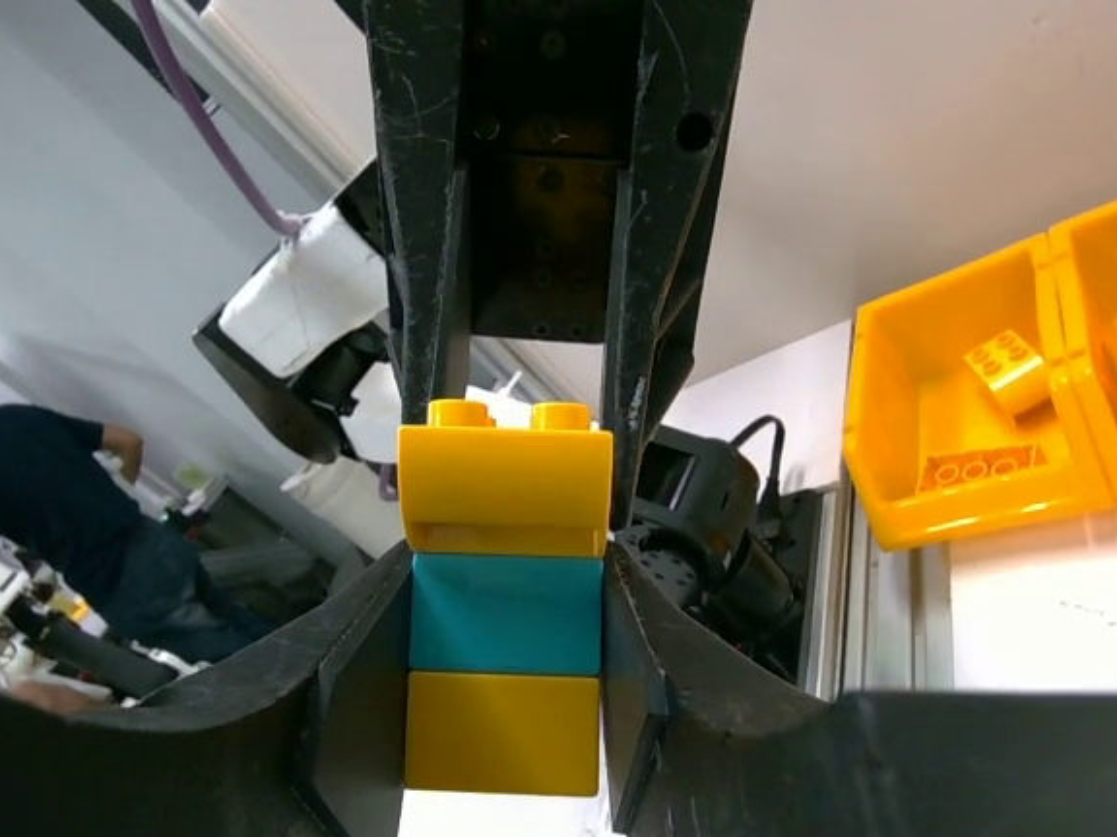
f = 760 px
**To slide the small yellow plastic brick located at column 1003, row 363 until it touches the teal lego located at column 512, row 615, which way, right or left, must the small yellow plastic brick located at column 1003, row 363 be pushed as seen in the image?**
left

**Would moving the small yellow plastic brick located at column 1003, row 363 a bit to the right, as the camera sees it, bring it sideways closer to the teal lego located at column 512, row 615?**
no

**Towing the small yellow plastic brick located at column 1003, row 363 and the yellow lego located at column 487, row 489 away from the lens together, is the small yellow plastic brick located at column 1003, row 363 the trailing one?**
no

**If the photo is rotated 90 degrees clockwise, which ends up farther right: the yellow lego located at column 487, row 489 or the small yellow plastic brick located at column 1003, row 363?**
the small yellow plastic brick

**If you set aside whichever of the small yellow plastic brick located at column 1003, row 363 and the yellow lego located at column 487, row 489 is farther from the camera, is the yellow lego located at column 487, row 489 what remains?**
yes

